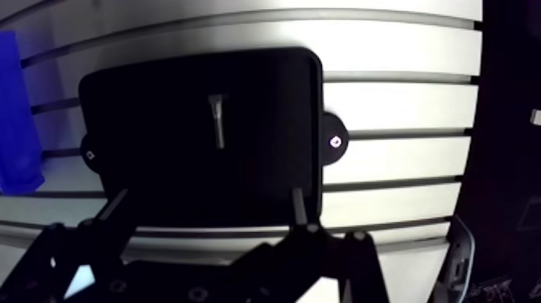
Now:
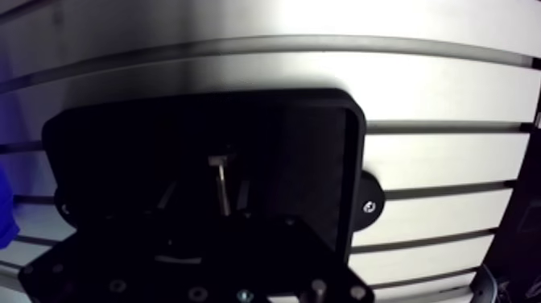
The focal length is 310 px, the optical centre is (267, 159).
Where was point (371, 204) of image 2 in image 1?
[337, 139]
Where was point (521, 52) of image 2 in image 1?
[463, 17]
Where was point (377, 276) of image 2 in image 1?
[349, 217]
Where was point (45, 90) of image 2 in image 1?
[81, 57]
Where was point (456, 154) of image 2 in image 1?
[409, 101]
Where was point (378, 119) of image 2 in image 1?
[338, 70]
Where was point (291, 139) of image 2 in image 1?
[269, 85]
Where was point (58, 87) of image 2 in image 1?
[92, 53]
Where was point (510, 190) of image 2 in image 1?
[468, 138]
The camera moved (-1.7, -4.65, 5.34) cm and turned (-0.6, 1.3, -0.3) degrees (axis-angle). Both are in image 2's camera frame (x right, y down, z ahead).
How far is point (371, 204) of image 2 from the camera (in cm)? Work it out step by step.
In image 1: (337, 139)
Lens distortion: too large to triangulate
Depth by eye ≈ 19.0 cm
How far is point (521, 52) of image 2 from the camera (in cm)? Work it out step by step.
In image 1: (463, 17)
Lens distortion: too large to triangulate
Depth by eye ≈ 14.7 cm
